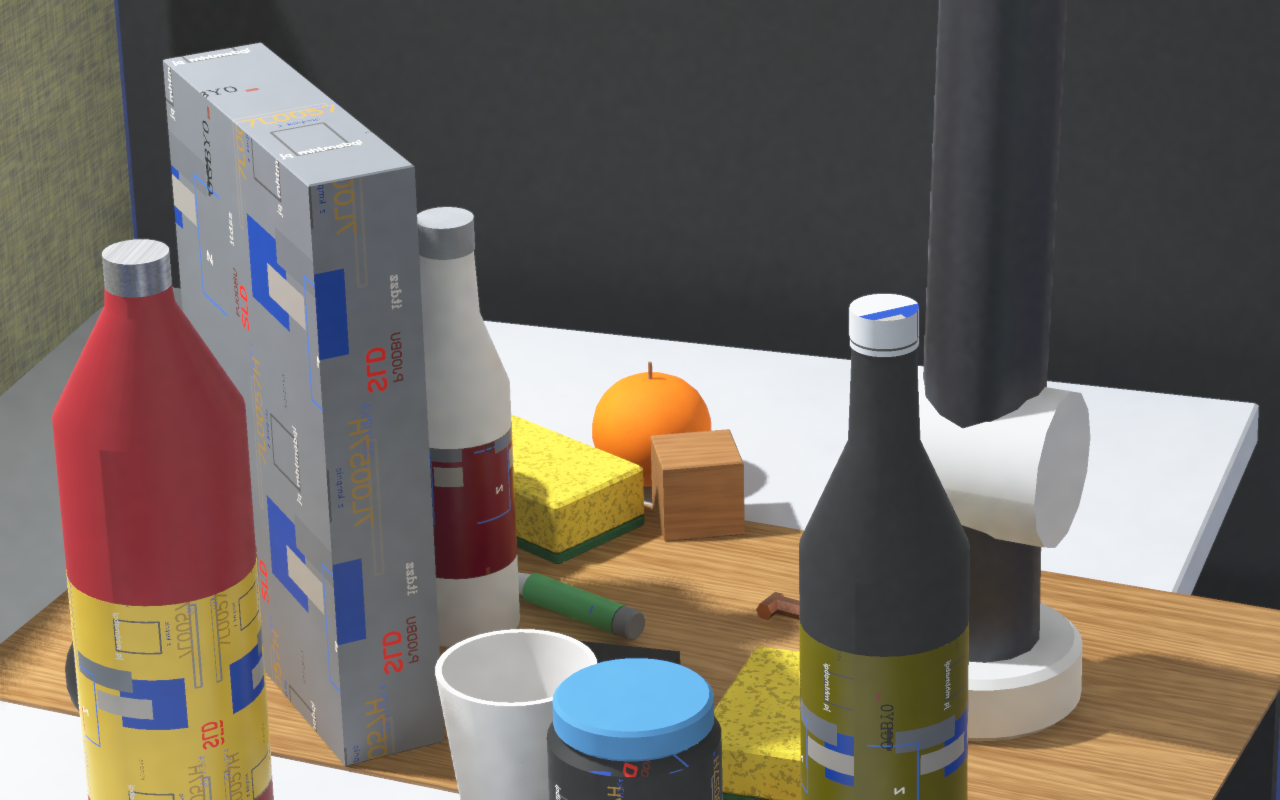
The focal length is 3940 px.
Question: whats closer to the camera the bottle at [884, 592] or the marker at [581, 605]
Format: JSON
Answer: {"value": "bottle"}

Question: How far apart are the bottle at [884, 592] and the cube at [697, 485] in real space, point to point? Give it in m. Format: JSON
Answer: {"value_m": 0.46}

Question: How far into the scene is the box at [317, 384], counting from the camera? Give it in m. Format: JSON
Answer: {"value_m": 1.88}

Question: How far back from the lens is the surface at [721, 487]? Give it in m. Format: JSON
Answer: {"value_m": 2.17}

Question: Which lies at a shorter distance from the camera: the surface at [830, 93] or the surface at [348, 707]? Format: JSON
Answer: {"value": "surface at [348, 707]"}

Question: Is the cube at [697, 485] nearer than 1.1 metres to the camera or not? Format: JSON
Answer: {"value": false}

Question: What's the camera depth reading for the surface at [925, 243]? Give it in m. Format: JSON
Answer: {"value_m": 2.43}

